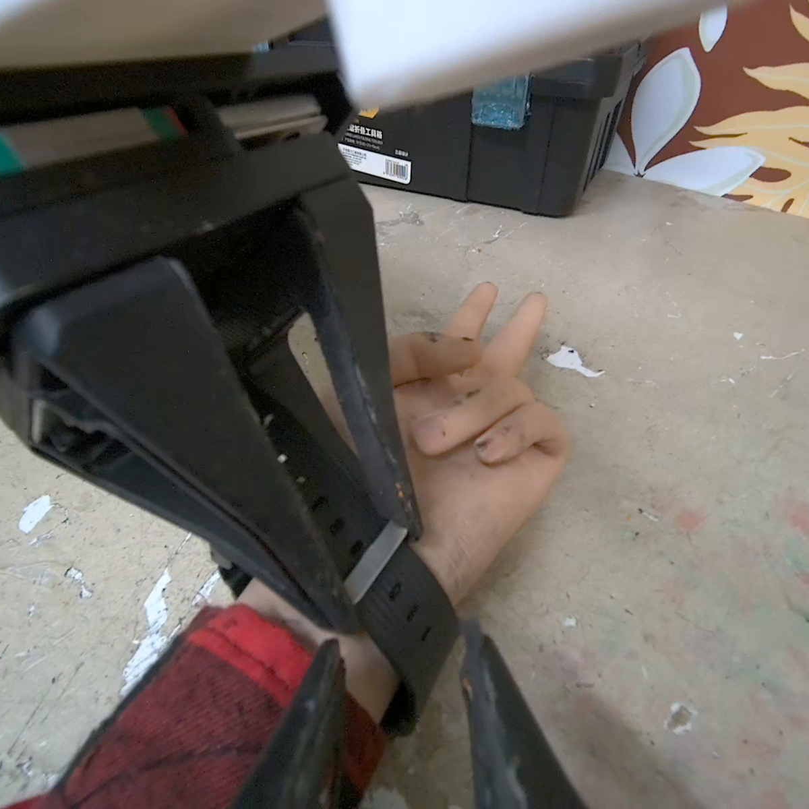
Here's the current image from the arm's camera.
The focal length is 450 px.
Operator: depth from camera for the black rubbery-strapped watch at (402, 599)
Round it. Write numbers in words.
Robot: eleven centimetres
